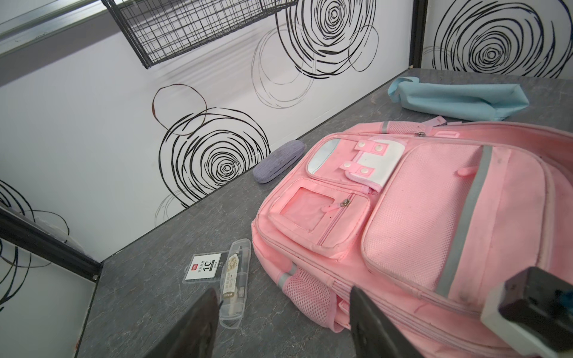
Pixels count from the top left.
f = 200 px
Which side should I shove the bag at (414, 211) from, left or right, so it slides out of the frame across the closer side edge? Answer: left
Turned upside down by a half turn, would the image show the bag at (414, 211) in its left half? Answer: yes
